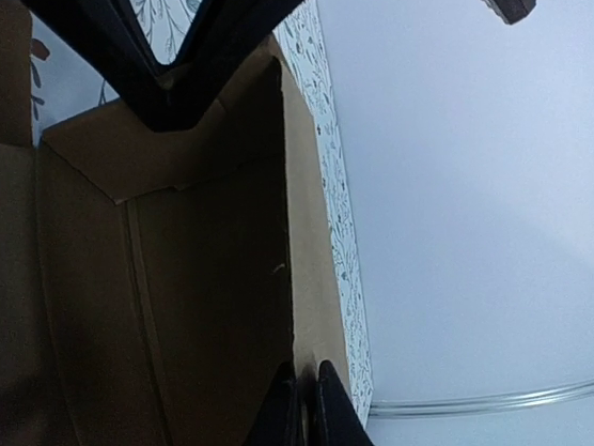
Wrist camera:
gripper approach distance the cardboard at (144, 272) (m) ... 0.055
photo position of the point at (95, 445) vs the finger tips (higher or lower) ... lower
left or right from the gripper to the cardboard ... left
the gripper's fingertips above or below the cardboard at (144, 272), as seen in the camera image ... below
